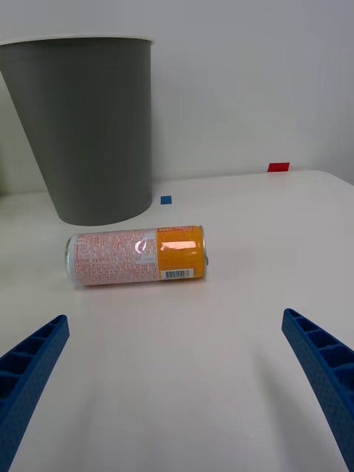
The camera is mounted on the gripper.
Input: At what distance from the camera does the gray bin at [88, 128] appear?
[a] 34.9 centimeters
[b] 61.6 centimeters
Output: [a] 34.9 centimeters
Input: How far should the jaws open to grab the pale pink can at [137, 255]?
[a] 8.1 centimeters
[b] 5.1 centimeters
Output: [b] 5.1 centimeters
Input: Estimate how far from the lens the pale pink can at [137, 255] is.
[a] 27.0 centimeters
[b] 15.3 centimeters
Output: [a] 27.0 centimeters
